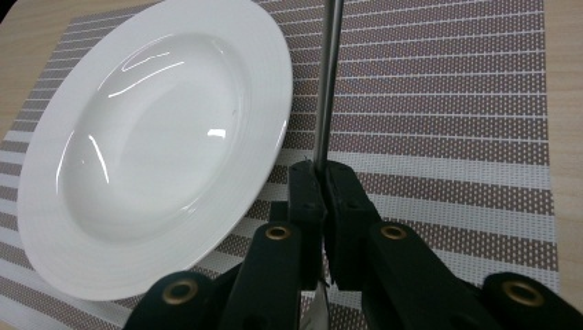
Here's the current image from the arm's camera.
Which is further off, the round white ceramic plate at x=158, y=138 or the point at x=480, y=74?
the round white ceramic plate at x=158, y=138
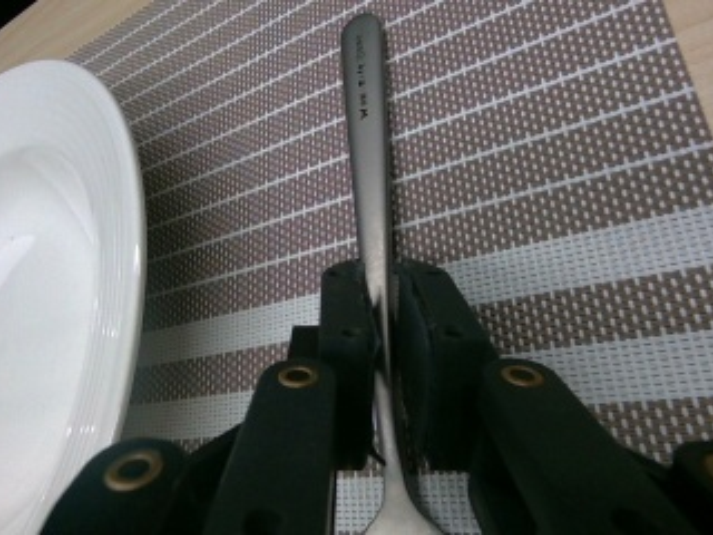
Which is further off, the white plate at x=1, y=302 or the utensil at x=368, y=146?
the white plate
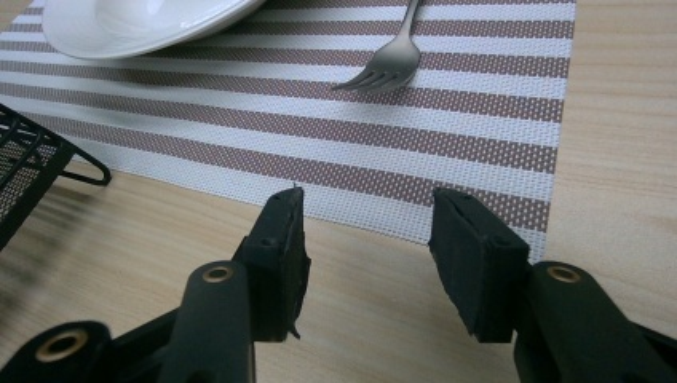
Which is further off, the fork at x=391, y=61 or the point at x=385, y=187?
the fork at x=391, y=61
